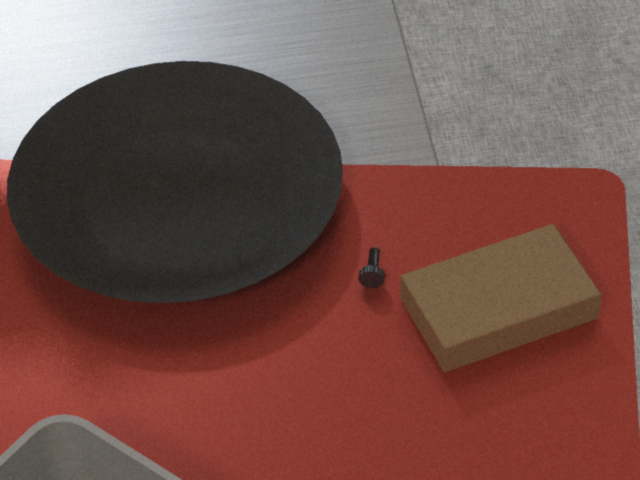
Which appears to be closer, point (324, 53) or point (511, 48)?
point (324, 53)

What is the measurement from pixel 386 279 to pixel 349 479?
0.447 feet

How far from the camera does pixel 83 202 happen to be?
1.213m

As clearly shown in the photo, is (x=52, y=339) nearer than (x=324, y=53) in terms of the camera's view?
Yes

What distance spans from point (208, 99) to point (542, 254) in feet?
0.758

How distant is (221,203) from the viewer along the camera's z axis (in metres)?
1.209

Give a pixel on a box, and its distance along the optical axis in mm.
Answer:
(499,297), 1132 mm

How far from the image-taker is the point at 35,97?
1282 mm

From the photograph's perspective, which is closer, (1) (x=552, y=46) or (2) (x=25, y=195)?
(2) (x=25, y=195)

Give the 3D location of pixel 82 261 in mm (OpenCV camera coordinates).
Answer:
(-130, 12, 1171)

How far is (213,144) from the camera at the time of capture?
124.1cm

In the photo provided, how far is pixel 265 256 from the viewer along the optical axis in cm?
116.7

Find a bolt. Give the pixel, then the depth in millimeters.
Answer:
[372, 271], 1157 millimeters

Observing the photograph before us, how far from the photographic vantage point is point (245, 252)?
1179mm

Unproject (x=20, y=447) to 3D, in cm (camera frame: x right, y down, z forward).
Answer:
(-14.2, 9.8, 101.0)

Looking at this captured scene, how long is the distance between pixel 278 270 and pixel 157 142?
14.0 centimetres

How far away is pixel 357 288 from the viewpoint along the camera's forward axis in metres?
1.168

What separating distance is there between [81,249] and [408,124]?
0.212m

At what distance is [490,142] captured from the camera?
2.397 m
